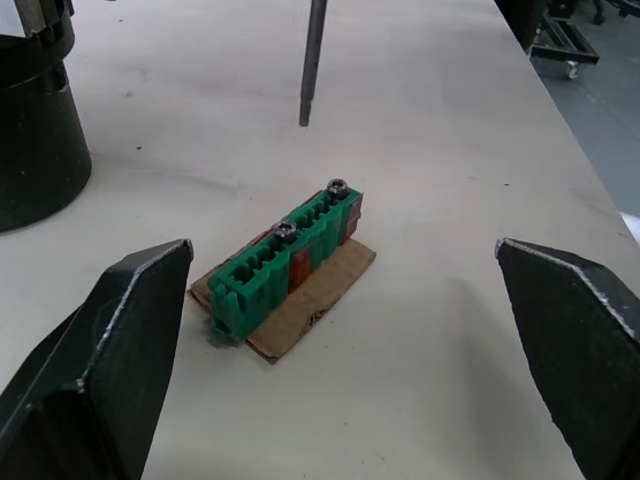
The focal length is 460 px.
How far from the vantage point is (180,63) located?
19.6 cm

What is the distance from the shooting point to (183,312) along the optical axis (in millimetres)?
105

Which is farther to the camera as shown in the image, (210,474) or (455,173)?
(455,173)

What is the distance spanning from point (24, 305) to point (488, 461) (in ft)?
0.340

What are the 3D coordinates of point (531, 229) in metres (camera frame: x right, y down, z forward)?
(0.063, -0.003, 0.136)

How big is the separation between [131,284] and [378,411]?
0.054m

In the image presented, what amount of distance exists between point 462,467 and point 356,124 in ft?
0.399

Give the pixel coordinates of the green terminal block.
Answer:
(287, 258)

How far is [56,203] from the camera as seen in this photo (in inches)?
4.87

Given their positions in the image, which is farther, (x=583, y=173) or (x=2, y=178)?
(x=583, y=173)

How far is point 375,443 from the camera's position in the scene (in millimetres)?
88

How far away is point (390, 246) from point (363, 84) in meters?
0.098

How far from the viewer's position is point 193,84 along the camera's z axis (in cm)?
18.3

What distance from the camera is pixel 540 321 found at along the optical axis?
0.278 ft

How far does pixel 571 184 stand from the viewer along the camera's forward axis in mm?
154

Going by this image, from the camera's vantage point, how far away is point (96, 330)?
0.203ft

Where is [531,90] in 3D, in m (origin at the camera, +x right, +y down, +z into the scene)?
(0.096, -0.068, 0.205)

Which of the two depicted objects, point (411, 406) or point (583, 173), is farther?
point (583, 173)
